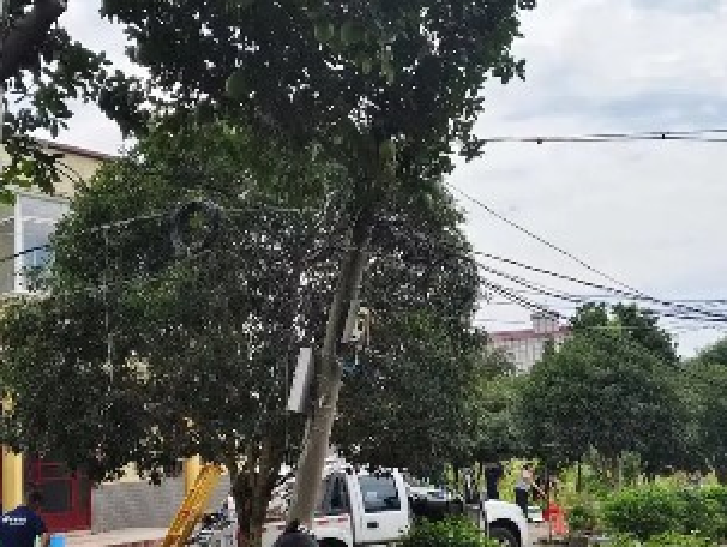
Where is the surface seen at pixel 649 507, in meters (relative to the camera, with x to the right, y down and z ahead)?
(4.70, 3.86, 18.29)

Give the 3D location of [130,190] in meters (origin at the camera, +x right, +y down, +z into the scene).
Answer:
(-2.50, -0.89, 11.75)

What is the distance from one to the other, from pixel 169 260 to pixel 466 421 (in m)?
3.97

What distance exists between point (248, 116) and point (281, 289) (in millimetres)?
4946

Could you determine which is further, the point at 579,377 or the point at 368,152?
the point at 579,377

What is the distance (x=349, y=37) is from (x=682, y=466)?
2449 cm

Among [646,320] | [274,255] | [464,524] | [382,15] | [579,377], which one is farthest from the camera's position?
[646,320]

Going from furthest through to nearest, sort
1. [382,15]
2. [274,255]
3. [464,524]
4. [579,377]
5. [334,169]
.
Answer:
[579,377]
[464,524]
[274,255]
[334,169]
[382,15]

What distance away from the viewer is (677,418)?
978 inches

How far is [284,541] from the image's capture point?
487cm

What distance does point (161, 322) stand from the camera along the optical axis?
10911 millimetres

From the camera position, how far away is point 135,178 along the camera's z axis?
1180cm

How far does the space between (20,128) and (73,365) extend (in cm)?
505

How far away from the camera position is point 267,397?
10.9m

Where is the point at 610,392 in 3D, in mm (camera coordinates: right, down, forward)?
(5322, 2562, 23880)

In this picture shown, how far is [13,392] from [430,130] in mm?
6880

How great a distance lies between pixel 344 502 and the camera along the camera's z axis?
15.1m

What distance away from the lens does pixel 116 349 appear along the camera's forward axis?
1133 cm

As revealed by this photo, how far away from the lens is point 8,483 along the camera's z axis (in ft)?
68.6

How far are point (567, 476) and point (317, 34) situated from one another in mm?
23751

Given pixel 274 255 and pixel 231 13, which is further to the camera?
pixel 274 255

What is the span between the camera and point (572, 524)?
75.7 ft

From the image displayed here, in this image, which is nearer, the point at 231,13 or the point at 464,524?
the point at 231,13
